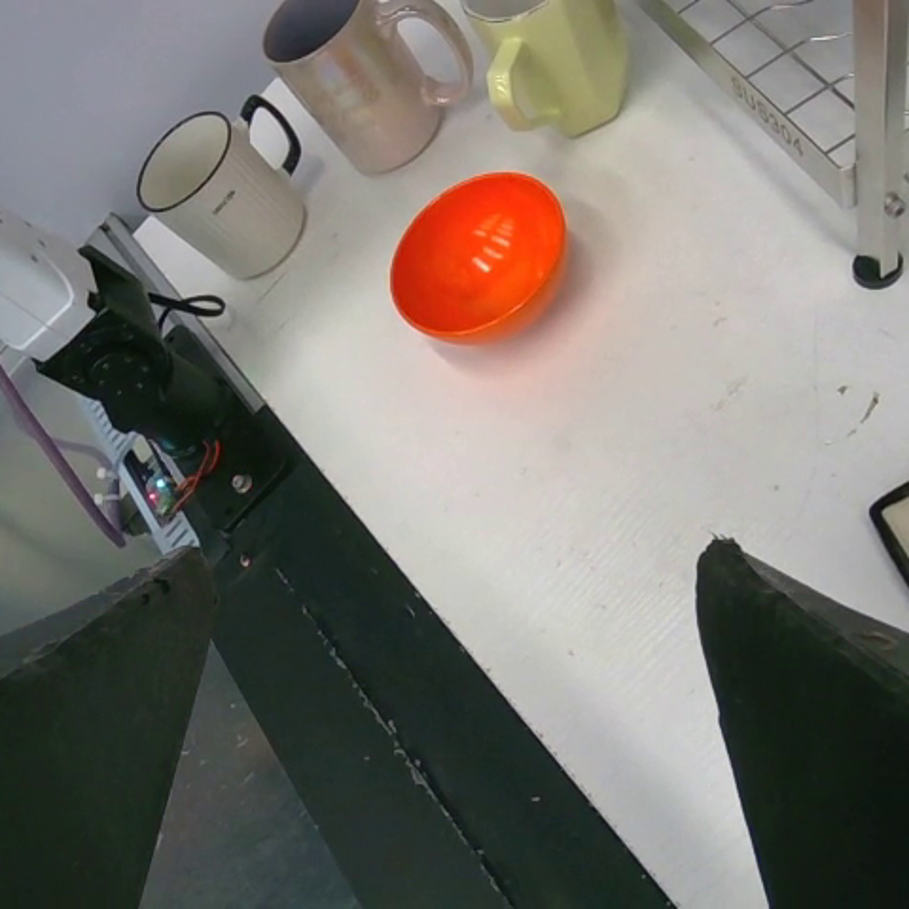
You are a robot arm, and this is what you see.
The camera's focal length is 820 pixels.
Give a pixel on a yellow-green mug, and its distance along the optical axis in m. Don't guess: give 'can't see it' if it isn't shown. (553,65), 0.484 m
